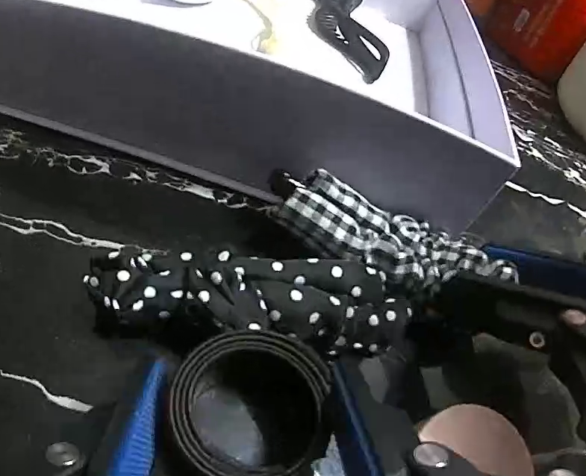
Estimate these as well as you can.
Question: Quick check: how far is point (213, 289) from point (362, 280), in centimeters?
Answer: about 4.5 cm

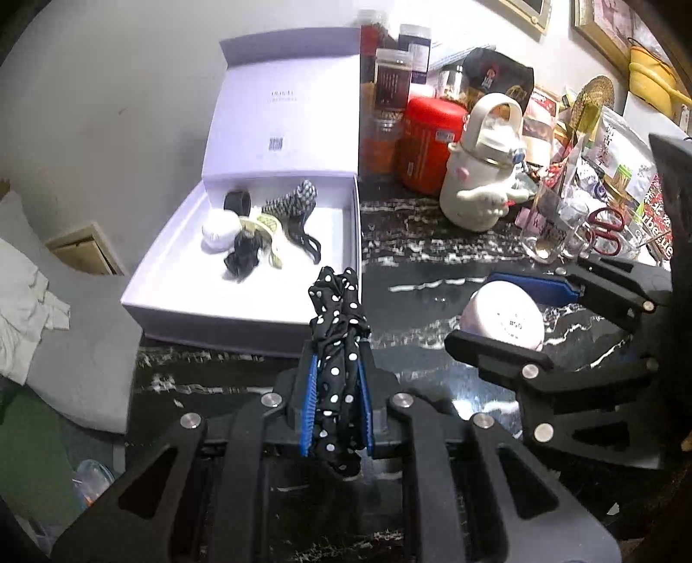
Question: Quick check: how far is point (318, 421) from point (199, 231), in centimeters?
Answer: about 32.9 cm

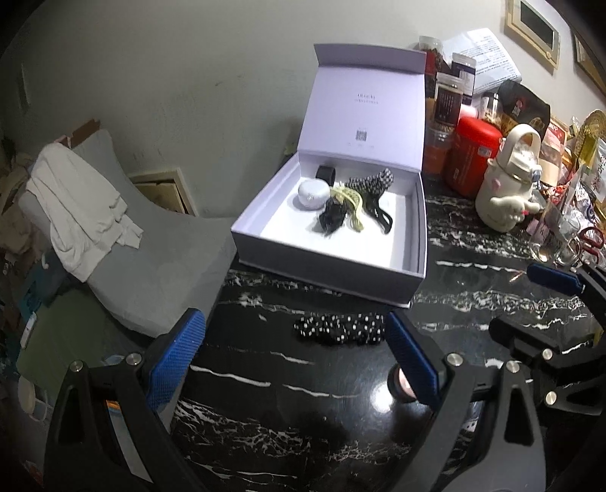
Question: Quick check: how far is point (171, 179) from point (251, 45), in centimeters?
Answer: about 58.3 cm

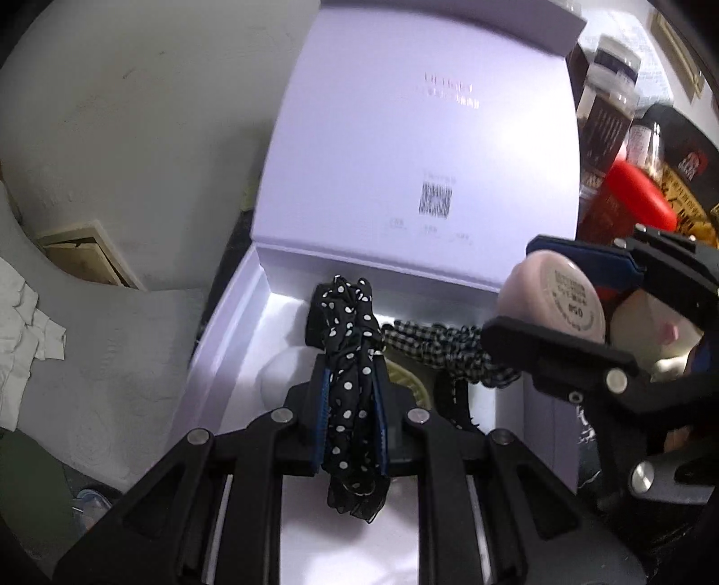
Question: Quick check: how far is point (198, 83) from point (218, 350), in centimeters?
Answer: about 35.4 cm

